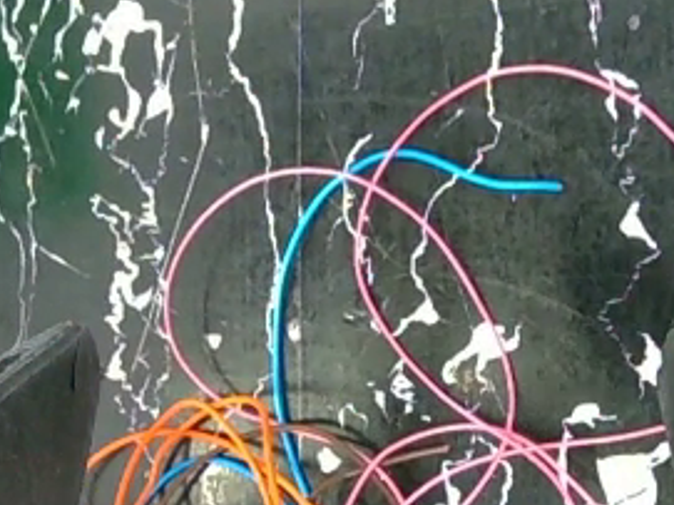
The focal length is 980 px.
| nearer of the point at (63, 155) and the point at (38, 371) | The point at (38, 371). |
| the point at (438, 254) camera distance | 25 centimetres. |
| depth of the point at (23, 254) | 32 centimetres. |
| the point at (140, 70) depth | 30 centimetres. |
| the point at (182, 120) camera depth | 29 centimetres. |
| d(the point at (140, 70), the point at (38, 371)) | 19 centimetres. |
